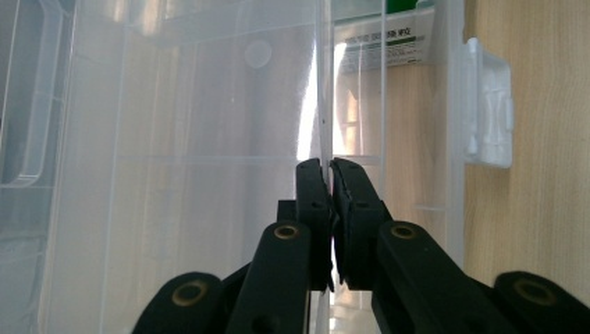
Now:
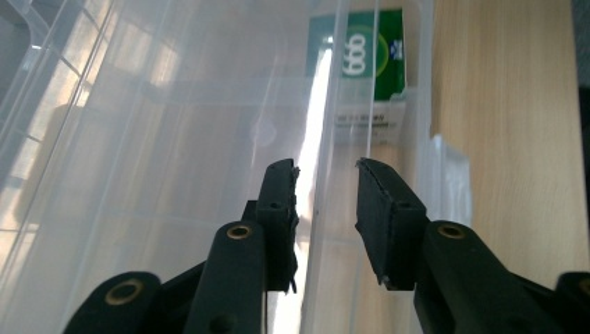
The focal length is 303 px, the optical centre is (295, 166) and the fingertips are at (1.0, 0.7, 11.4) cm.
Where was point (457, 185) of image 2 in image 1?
[496, 95]
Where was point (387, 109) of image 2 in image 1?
[413, 19]
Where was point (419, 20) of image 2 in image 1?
out of view
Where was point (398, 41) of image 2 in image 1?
out of view
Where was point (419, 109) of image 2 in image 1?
[450, 13]
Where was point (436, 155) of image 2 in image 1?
[471, 62]
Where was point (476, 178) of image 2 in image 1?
[519, 86]
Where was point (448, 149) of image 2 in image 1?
[485, 56]
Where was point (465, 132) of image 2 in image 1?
[506, 36]
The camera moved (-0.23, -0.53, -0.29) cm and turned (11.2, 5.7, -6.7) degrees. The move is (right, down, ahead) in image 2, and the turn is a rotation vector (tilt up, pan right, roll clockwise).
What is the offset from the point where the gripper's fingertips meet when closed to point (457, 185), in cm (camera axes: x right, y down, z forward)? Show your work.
Same point in image 1: (496, 95)
Lens distortion: small
With the camera's turn undone = (496, 95) rotated by (-11.2, -5.7, 6.7) degrees = (455, 178)
Disparity in y = 178 - 185 = -7 px, too small to triangulate
Depth: about 20.5 cm
Right of the camera = (x - centre x) * depth / focal length = (457 - 295) * 20.5 / 303 = 11.0 cm
Down from the camera = (y - centre y) * depth / focal length = (185 - 166) * 20.5 / 303 = 1.3 cm
Offset = (right, down, depth) - fingertips = (11.0, 1.3, 20.5) - (1.0, 0.7, 11.4) = (10.0, 0.6, 9.1) cm
Would the fingertips close on that exact spot? no
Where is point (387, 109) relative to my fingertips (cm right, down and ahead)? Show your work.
Same point in image 1: (413, 19)
Lens distortion: small
With the camera's turn undone = (413, 19) rotated by (-11.2, -5.7, 6.7) degrees = (384, 101)
Disparity in y = 101 - 109 = -8 px, too small to triangulate
Depth: about 21.5 cm
Right of the camera = (x - centre x) * depth / focal length = (387 - 295) * 21.5 / 303 = 6.5 cm
Down from the camera = (y - centre y) * depth / focal length = (109 - 166) * 21.5 / 303 = -4.0 cm
Offset = (right, down, depth) - fingertips = (6.5, -4.0, 21.5) - (1.0, 0.7, 11.4) = (5.5, -4.7, 10.1) cm
Would the fingertips close on that exact spot? no
